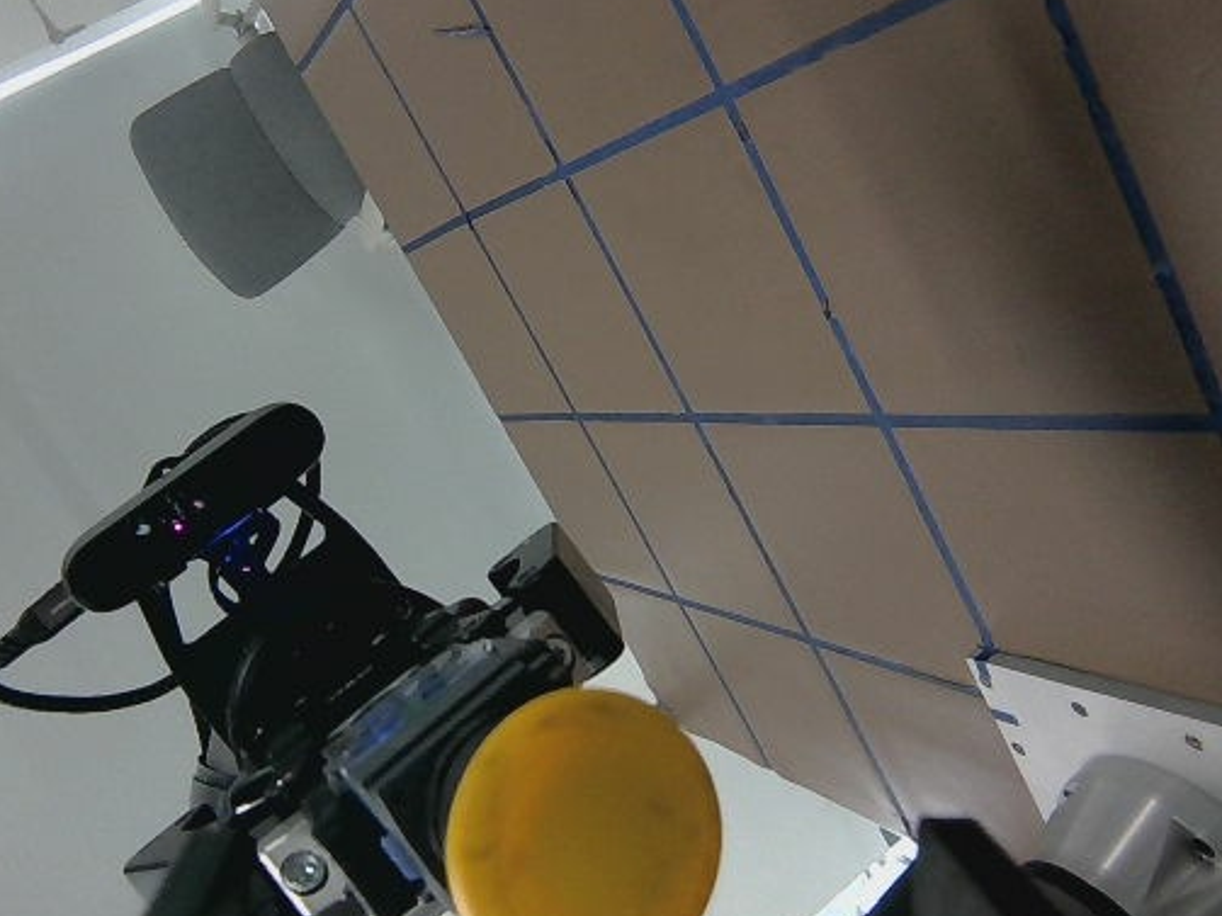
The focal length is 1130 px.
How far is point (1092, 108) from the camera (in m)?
0.500
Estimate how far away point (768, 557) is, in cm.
101.2
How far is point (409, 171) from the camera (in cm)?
121.8
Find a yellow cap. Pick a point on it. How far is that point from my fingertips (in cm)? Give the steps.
Where the fingertips would meet: pixel (574, 854), depth ≈ 16.0 cm
Yellow cap: pixel (586, 829), depth ≈ 15.6 cm
Ahead = object depth - fingertip depth = 15.6 - 16.0 = -0.4 cm
Right of the fingertips ≈ 0.1 cm
Down from the fingertips ≈ -0.5 cm
Distance = √(ahead² + right² + down²) = √((-0.4)² + 0.1² + (-0.5)²) = 0.6 cm
